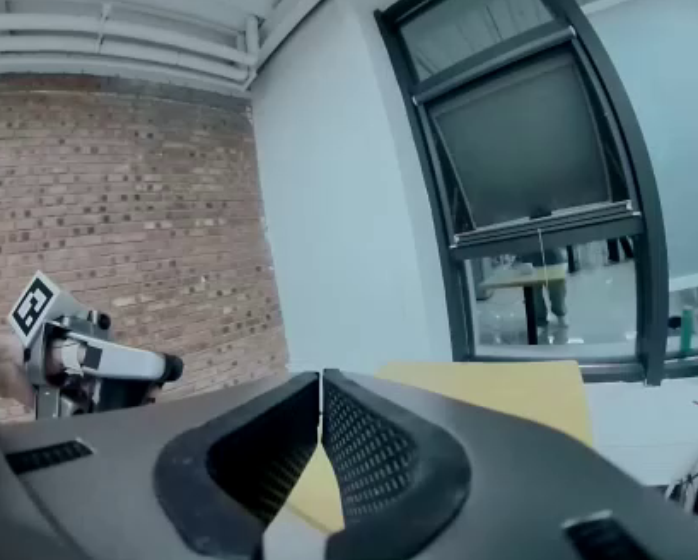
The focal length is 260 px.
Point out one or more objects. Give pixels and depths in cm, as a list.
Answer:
- table (507, 396): 60.9 cm

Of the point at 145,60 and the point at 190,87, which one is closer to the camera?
the point at 145,60

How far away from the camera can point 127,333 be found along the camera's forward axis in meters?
1.109

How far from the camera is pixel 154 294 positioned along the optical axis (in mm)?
1223

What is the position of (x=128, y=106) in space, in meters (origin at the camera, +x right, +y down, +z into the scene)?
(-1.337, -1.025, 1.015)

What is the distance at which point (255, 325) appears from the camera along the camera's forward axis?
1.701 metres

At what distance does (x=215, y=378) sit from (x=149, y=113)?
1.749 metres

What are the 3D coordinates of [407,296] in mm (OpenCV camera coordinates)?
(264, 76, 1177)

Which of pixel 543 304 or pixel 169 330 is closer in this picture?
pixel 169 330

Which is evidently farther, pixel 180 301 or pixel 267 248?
pixel 267 248

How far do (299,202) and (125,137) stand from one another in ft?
3.798

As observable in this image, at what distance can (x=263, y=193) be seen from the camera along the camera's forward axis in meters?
1.730

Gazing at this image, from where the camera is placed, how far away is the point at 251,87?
5.291ft

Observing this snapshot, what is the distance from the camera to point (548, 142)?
3.315 feet

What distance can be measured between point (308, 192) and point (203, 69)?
44.17 inches

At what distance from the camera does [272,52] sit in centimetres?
137.9

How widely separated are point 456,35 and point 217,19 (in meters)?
1.597

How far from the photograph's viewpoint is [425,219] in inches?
46.92
